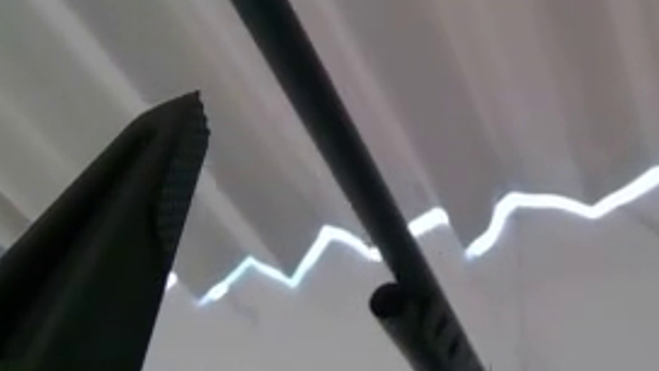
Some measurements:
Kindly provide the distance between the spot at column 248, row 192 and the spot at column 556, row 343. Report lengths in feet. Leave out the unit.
1.9
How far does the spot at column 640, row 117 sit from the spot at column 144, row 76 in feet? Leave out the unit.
2.6
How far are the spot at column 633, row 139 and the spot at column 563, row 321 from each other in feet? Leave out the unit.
1.1
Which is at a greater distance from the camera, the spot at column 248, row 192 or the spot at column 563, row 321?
spot at column 248, row 192
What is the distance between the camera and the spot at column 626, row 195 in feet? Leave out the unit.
4.3
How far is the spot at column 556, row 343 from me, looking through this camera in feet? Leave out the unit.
3.9
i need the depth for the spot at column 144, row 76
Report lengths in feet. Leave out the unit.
4.0
